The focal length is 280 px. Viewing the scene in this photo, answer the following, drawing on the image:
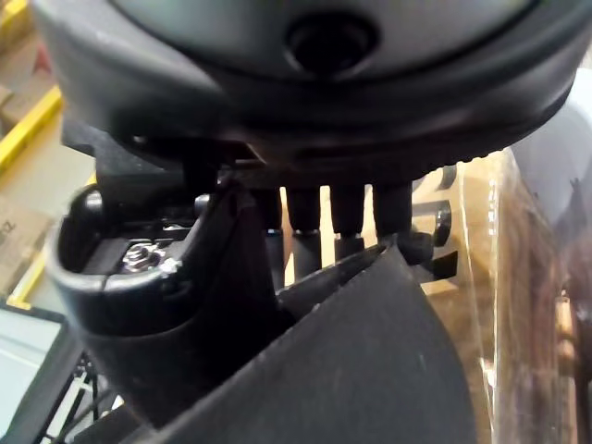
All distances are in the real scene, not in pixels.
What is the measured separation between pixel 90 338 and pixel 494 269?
126 mm

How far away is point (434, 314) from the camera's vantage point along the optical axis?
8.3 cm

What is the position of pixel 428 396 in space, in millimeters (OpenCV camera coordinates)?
(30, 40, 66)

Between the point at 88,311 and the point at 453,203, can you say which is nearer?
the point at 88,311

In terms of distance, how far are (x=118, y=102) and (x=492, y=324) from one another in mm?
127

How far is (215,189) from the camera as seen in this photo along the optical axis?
2.50 inches

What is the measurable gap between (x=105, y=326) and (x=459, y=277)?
11.2cm

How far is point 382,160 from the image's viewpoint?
6.9 centimetres

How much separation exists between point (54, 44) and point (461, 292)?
0.13 metres

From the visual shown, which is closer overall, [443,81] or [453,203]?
[443,81]

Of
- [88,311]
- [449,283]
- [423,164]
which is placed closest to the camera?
[88,311]

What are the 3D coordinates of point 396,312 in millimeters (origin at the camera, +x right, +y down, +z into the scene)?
(24, 21, 69)

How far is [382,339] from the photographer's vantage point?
0.06 meters

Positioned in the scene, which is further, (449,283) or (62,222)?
(449,283)

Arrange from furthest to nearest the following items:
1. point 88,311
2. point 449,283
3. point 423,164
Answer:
point 449,283 > point 423,164 > point 88,311

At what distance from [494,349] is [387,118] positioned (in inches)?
3.67

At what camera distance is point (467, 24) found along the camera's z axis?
0.04 meters

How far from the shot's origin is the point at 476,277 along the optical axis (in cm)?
10.7

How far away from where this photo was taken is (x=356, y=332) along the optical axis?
5.8 cm

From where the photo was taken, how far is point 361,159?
2.66 inches

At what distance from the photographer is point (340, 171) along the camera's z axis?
74 mm

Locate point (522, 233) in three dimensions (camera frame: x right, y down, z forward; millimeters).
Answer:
(106, 3, 134)
